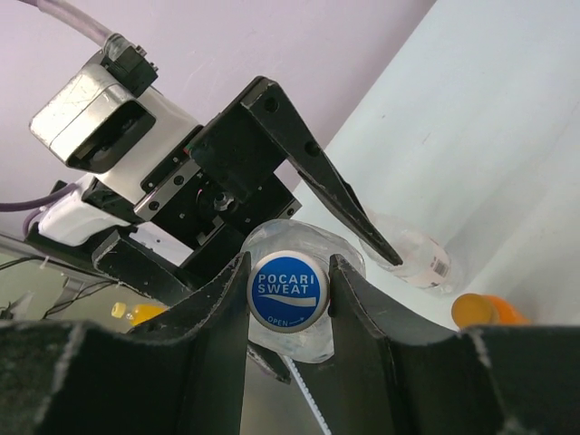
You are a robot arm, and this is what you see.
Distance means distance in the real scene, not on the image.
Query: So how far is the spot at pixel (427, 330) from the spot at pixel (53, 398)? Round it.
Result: The estimated distance from the spot at pixel (53, 398) to the spot at pixel (427, 330) is 0.06 m.
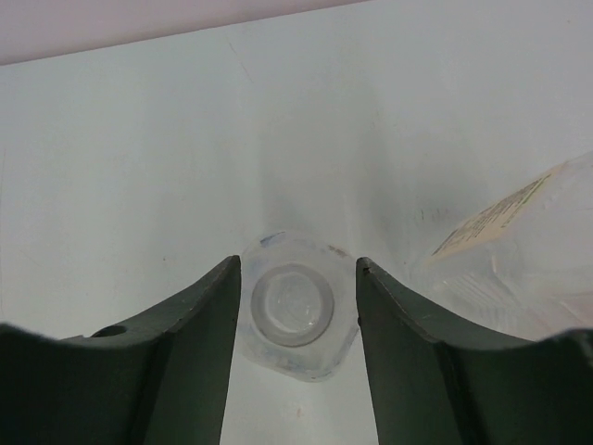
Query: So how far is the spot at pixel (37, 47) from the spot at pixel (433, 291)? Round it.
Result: The estimated distance from the spot at pixel (433, 291) to the spot at pixel (37, 47) is 0.45 m.
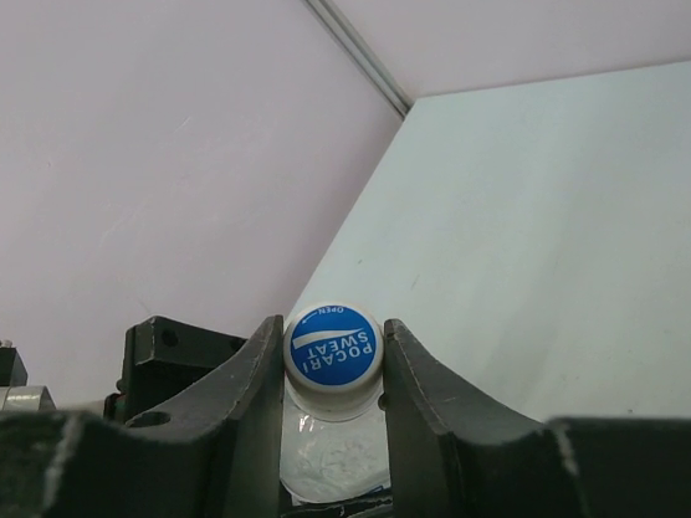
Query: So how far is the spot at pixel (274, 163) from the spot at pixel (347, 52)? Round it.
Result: The estimated distance from the spot at pixel (347, 52) to the spot at pixel (274, 163) is 0.27 m.
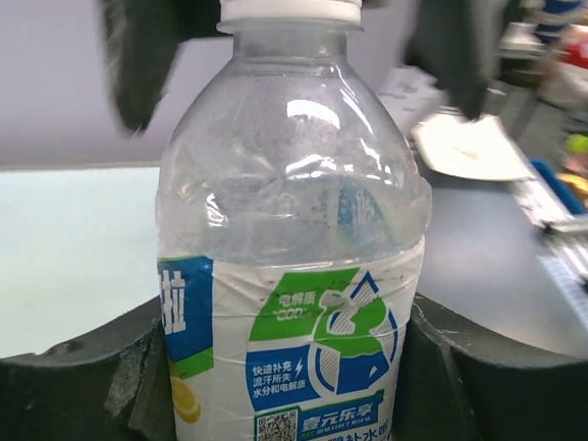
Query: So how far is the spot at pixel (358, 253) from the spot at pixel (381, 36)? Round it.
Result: The estimated distance from the spot at pixel (381, 36) to the spot at pixel (358, 253) is 0.68 m.
